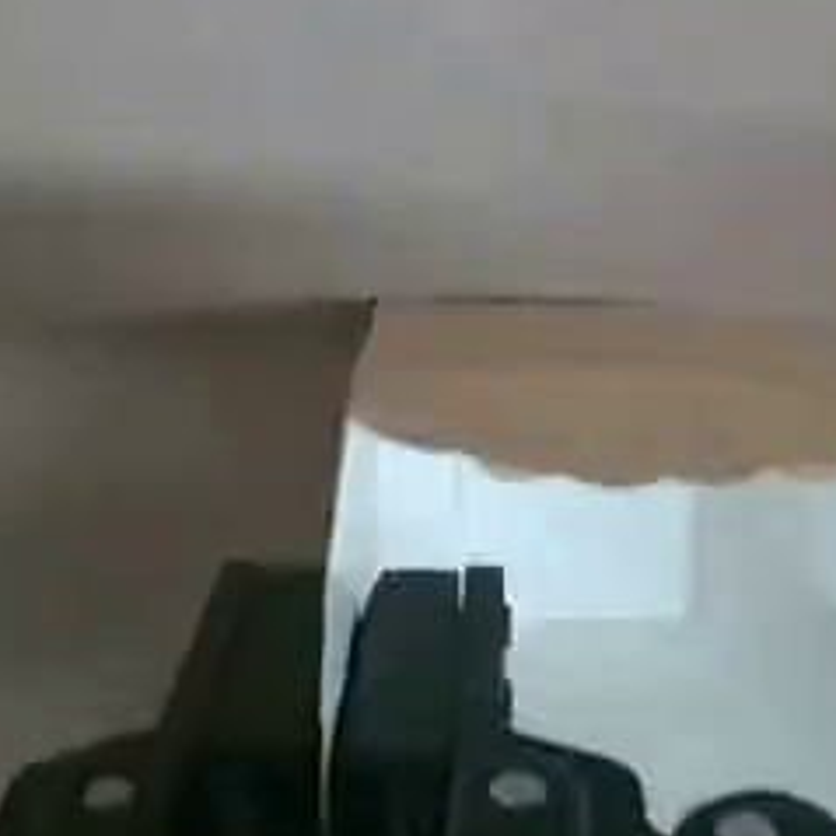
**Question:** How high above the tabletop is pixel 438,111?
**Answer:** 0 mm

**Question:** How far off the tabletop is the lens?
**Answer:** 273 mm

